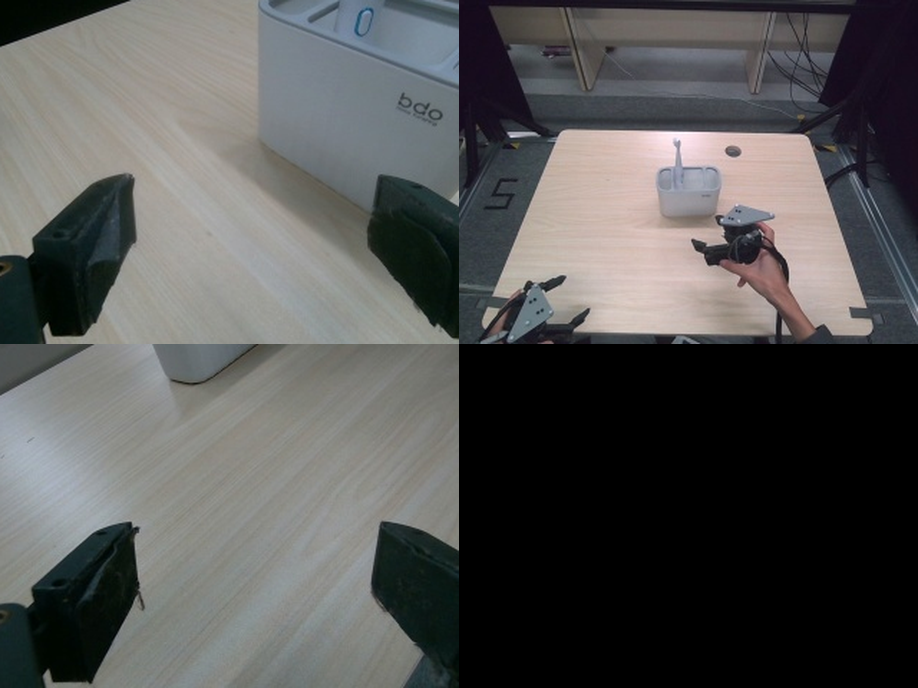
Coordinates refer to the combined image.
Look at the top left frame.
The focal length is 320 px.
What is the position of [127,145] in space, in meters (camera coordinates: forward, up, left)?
(0.279, 0.023, 0.089)

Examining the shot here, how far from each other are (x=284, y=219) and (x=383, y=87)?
107 mm

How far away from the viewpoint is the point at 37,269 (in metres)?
0.064

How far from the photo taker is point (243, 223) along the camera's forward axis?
0.225 m

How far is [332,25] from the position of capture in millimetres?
201

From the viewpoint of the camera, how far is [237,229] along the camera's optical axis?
22.3 centimetres

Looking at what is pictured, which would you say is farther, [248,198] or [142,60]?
[142,60]

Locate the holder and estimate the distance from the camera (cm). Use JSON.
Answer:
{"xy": [366, 118], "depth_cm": 17.8}

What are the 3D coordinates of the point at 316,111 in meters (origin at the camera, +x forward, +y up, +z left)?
(0.202, 0.038, -0.055)

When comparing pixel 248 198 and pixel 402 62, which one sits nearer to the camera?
pixel 402 62

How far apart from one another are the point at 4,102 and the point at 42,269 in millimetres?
338

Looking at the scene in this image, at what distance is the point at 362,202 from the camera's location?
223mm

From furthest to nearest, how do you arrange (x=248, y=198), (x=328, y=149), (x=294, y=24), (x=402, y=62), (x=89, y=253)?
(x=248, y=198), (x=328, y=149), (x=294, y=24), (x=402, y=62), (x=89, y=253)

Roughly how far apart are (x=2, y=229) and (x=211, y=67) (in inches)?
9.79

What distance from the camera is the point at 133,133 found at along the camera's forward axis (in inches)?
11.32

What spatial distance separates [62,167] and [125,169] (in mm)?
53

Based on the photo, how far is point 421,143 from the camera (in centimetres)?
16.4

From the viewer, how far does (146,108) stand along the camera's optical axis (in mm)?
310
